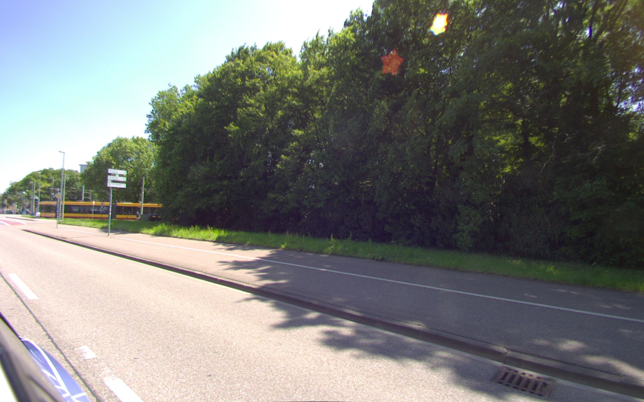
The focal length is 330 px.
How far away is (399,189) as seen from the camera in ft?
52.4

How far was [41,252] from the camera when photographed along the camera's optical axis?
13269 mm

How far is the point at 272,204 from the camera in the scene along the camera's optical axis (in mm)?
27203

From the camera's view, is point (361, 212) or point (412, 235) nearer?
point (412, 235)

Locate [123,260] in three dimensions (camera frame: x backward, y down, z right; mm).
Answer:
(-11893, 2084, -6868)

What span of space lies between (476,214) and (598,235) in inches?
160

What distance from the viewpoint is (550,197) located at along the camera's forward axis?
38.0 ft

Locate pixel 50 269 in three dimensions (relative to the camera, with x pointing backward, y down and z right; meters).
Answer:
(-8.96, 1.82, -7.14)

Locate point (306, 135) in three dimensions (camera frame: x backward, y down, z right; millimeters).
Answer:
(-21463, -4008, -693)

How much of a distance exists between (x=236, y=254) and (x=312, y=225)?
9294mm

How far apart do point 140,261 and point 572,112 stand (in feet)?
54.7

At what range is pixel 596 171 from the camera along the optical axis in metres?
11.4

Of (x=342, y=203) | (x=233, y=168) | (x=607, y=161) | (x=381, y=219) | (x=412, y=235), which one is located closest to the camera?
(x=607, y=161)

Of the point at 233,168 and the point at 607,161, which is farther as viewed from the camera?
the point at 233,168

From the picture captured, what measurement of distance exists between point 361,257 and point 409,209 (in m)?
5.84

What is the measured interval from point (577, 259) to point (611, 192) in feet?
9.56

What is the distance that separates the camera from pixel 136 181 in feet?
242

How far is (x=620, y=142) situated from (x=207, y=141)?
27.2 m

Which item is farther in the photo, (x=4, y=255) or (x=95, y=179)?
(x=95, y=179)

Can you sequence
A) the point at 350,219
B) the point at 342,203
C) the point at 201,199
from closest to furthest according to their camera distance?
the point at 350,219
the point at 342,203
the point at 201,199

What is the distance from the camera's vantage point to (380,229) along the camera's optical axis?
715 inches

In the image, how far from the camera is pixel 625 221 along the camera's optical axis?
986cm

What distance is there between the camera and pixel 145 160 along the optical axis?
75573 millimetres
